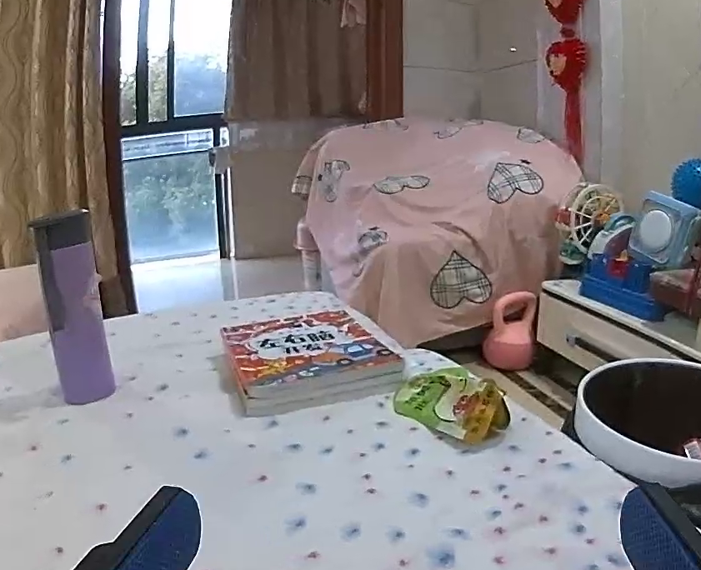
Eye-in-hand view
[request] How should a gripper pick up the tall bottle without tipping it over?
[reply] Grip its middle and lift straight up
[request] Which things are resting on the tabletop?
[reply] A bottle, a stack of books and a packet
[request] Estimate the real-world distance between the white-rimmed trash bin located at x=678, y=428 and the colourful book located at x=310, y=353.
[reply] About 0.40 meters
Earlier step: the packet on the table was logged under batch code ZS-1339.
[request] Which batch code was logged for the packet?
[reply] ZS-1339
[request] I'd like to know the distance between the pink-covered chair located at x=439, y=220 and the purple bottle located at x=70, y=307.
[reply] About 1.38 meters
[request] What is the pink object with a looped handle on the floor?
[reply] It is a kettlebell.
[request] What's the depth to the spotted tablecloth located at x=347, y=545?
[reply] About 0.29 meters
[request] Report the depth value at the purple bottle located at x=70, y=307.
[reply] About 0.45 meters
